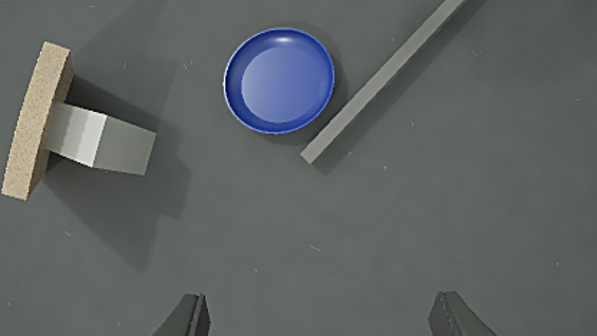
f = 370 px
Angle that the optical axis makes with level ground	79 degrees
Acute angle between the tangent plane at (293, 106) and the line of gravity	90 degrees
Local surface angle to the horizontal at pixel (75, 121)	0 degrees
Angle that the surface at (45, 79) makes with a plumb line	46 degrees
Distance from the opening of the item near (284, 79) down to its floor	13 millimetres
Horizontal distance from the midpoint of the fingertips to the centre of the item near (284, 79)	151 millimetres
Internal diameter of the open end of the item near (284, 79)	95 millimetres
